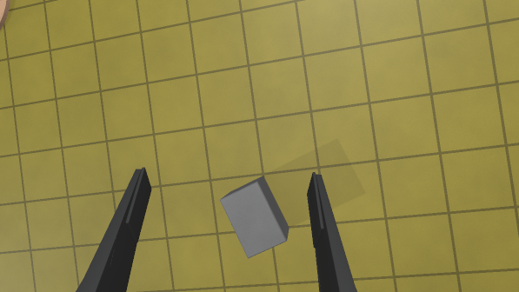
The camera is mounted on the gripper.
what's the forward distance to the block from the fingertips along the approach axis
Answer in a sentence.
For the fingertips to be even with the block, the arm must advance 0.037 metres.
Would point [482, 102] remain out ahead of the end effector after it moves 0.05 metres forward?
yep
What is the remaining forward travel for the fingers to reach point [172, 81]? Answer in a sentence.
The approach depth from the fingertips to point [172, 81] is about 0.139 metres.
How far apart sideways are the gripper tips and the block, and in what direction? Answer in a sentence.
Laterally, the block lies away from the gripper tips by 0.012 metres right.
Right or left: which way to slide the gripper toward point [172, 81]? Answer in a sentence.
In the photo, point [172, 81] is found to the left of the gripper.
